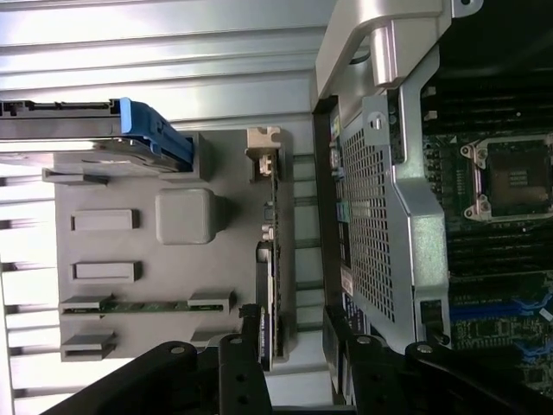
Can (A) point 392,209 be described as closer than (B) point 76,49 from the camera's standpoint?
Yes

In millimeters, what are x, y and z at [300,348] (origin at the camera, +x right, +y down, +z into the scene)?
(23, 131, 323)

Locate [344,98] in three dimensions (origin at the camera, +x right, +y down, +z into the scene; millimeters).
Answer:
(53, -87, 261)

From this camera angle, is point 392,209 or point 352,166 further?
point 352,166

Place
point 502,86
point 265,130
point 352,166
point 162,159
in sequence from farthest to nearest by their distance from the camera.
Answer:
point 502,86
point 352,166
point 162,159
point 265,130

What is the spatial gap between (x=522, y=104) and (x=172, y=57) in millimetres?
322

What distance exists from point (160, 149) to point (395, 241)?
0.459 feet

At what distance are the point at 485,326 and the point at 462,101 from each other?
20.4 centimetres

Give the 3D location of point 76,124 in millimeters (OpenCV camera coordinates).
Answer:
(-96, -42, 162)

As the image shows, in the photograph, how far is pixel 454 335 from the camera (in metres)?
0.306

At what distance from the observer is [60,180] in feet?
0.893

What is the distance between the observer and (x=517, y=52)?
249 millimetres

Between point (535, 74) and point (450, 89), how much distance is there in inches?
3.08

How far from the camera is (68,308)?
0.946ft

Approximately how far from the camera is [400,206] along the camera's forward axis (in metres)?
0.159

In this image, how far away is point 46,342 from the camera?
319 millimetres

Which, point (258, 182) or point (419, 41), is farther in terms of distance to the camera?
point (258, 182)

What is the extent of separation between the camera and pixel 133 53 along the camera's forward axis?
0.316 metres

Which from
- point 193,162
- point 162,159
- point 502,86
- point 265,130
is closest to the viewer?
point 265,130

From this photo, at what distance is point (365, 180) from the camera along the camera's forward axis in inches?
8.37

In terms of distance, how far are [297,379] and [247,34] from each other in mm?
331

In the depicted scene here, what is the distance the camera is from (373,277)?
0.210 meters

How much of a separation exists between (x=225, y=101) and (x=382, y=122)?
192mm
